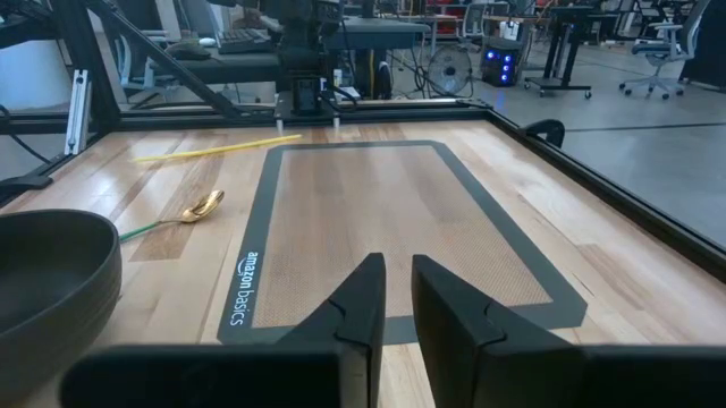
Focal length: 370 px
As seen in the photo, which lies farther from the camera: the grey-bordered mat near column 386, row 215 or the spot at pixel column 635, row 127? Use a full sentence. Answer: From the camera's viewpoint, the farther of the grey-bordered mat near column 386, row 215 and the spot at pixel column 635, row 127 is the spot at pixel column 635, row 127.
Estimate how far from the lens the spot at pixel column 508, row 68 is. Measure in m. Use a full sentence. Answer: Relative to the camera, the spot at pixel column 508, row 68 sits at a depth of 4.541 m.
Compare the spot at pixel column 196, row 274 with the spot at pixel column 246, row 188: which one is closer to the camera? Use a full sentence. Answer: From the camera's viewpoint, the closer of the spot at pixel column 196, row 274 and the spot at pixel column 246, row 188 is the spot at pixel column 196, row 274.
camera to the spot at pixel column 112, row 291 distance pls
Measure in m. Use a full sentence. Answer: The distance from the camera to the spot at pixel column 112, row 291 is 0.231 m.
